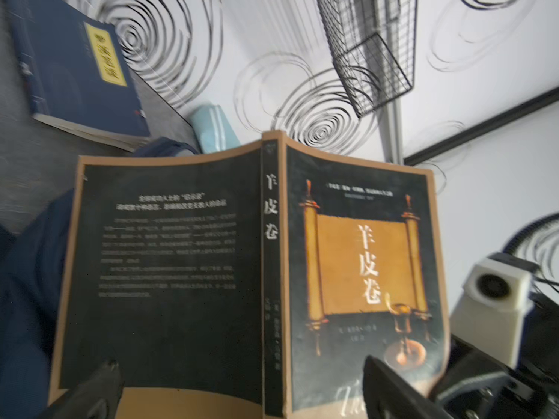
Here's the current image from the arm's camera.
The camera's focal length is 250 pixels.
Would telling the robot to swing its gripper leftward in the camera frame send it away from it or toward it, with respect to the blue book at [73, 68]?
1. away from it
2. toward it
2. toward it
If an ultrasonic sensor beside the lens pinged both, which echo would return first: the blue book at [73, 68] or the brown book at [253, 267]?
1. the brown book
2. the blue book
1. the brown book
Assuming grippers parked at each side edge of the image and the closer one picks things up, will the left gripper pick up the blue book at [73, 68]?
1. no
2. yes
2. yes
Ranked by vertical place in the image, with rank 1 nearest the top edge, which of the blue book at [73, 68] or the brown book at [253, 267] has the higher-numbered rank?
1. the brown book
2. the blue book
1. the brown book
